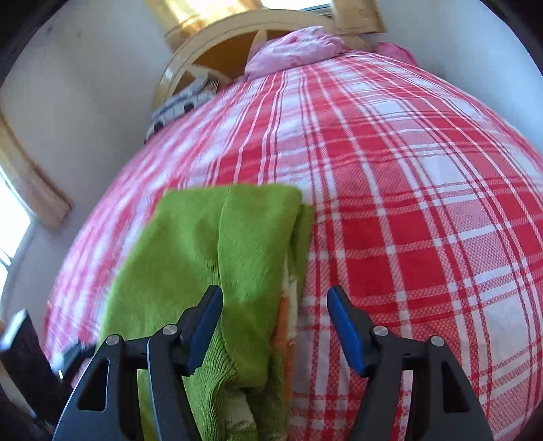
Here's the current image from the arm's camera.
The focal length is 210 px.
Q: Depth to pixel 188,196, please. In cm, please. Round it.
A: 23
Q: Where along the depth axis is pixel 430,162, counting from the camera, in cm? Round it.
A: 16
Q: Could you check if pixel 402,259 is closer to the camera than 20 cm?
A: Yes
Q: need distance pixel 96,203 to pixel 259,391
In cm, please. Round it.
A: 193
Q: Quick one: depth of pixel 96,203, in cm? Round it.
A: 127
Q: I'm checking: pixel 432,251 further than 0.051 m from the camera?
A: Yes
